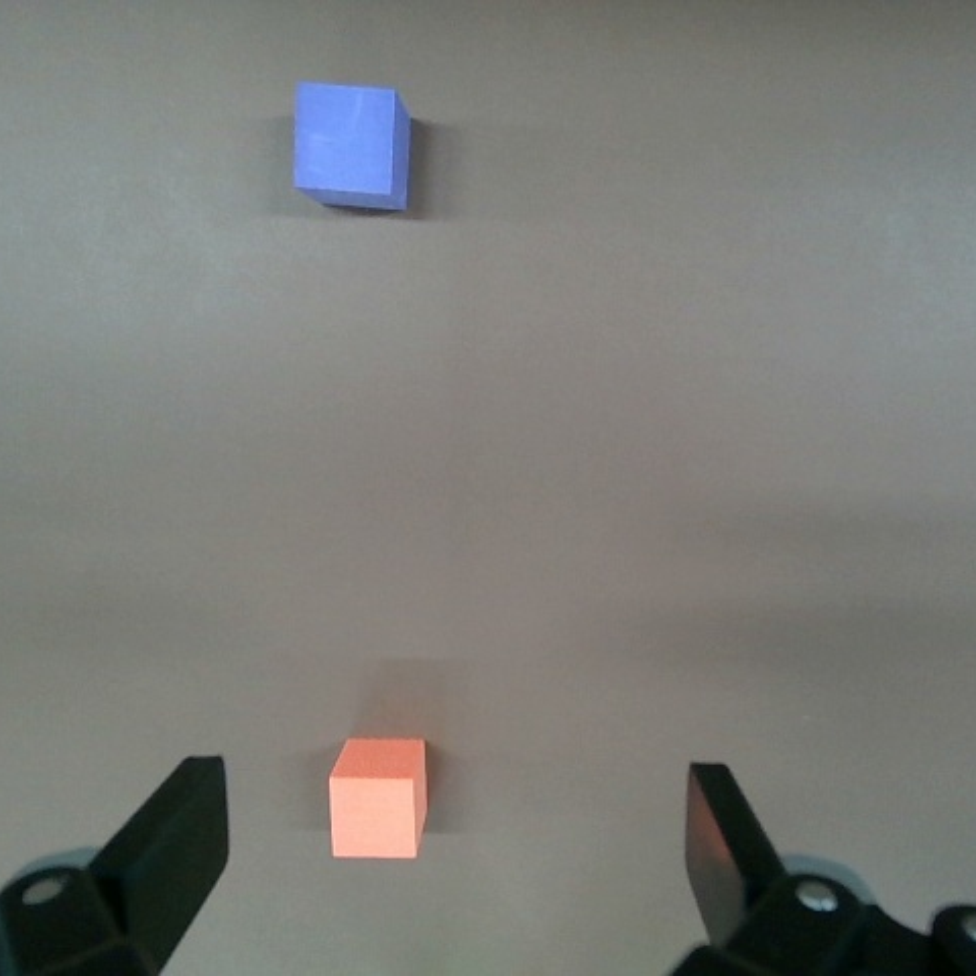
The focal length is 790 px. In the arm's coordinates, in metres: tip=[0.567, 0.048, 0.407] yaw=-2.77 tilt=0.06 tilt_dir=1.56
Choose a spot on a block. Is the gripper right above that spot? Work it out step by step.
Block: at (377, 781)
Spot straight below the gripper: (506, 479)
Error right in the picture ≈ -0.092 m
Error up in the picture ≈ -0.207 m
Picture right, in the arm's axes = (cos(yaw), sin(yaw)) = (cos(-2.77), sin(-2.77)) = (-0.932, -0.363)
Picture up, in the arm's axes = (-sin(yaw), cos(yaw)) = (0.363, -0.932)
Move = error right · picture right + error up · picture up = -0.092 · (-0.932, -0.363) + (-0.207) · (0.363, -0.932) = (0.011, 0.226) m
Target = tip + move = (0.567, 0.048) + (0.011, 0.226) = (0.578, 0.274) m
Distance to move = √(0.011² + 0.226²) = 0.226 m
Lined up (within 0.02 m)? 0.226 ≥ 0.02, so no
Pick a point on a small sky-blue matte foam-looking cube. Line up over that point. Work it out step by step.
Small sky-blue matte foam-looking cube: at (350, 131)
Spot straight below the gripper: (506, 479)
Error right in the picture ≈ -0.089 m
Error up in the picture ≈ 0.221 m
Picture right, in the arm's axes = (cos(yaw), sin(yaw)) = (cos(-2.77), sin(-2.77)) = (-0.932, -0.363)
Picture up, in the arm's axes = (-sin(yaw), cos(yaw)) = (0.363, -0.932)
Move = error right · picture right + error up · picture up = -0.089 · (-0.932, -0.363) + 0.221 · (0.363, -0.932) = (0.163, -0.174) m
Target = tip + move = (0.567, 0.048) + (0.163, -0.174) = (0.730, -0.126) m
Distance to move = √(0.163² + (-0.174)²) = 0.238 m
Lined up before moving (within 0.02 m)? 0.238 ≥ 0.02, so no
